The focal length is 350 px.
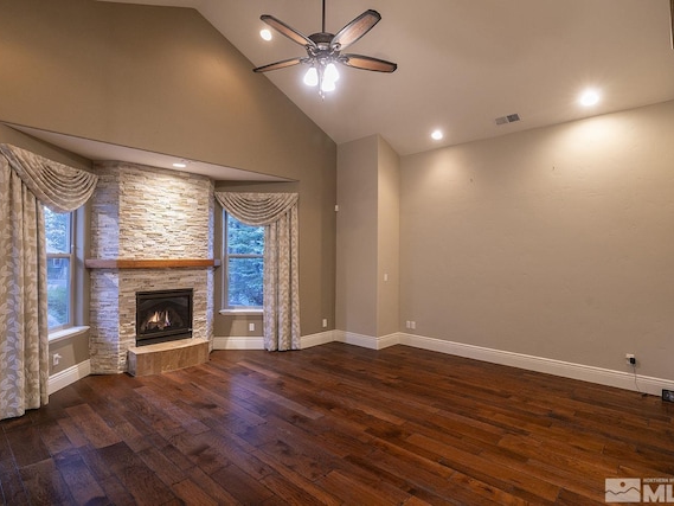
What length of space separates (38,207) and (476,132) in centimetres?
542

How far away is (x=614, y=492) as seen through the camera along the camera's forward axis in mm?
2313

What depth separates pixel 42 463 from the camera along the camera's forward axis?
2.44 m

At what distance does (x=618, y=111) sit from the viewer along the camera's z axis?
4187mm

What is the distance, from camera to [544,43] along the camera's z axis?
3669 millimetres

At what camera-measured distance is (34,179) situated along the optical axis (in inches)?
130

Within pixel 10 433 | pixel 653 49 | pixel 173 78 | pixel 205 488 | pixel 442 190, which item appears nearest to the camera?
pixel 205 488

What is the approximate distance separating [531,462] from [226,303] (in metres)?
4.46

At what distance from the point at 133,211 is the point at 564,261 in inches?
217

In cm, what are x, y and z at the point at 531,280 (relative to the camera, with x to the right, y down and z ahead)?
(257, 36, 475)

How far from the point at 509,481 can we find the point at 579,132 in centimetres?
408

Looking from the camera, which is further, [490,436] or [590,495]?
[490,436]

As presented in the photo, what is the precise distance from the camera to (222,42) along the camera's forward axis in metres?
4.68

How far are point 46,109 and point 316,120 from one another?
365cm

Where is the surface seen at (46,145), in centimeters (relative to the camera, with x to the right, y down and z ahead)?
(-307, -114, 359)

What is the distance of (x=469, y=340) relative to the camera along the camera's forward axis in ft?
17.3

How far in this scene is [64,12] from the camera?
11.0 feet

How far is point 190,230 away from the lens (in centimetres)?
500

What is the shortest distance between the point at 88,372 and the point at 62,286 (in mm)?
1117

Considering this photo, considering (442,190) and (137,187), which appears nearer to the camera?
(137,187)

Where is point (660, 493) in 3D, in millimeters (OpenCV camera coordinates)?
(2065, 1540, 2322)

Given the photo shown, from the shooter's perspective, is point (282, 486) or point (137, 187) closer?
point (282, 486)

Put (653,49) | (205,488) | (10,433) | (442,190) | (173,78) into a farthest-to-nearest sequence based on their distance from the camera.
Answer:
1. (442,190)
2. (173,78)
3. (653,49)
4. (10,433)
5. (205,488)
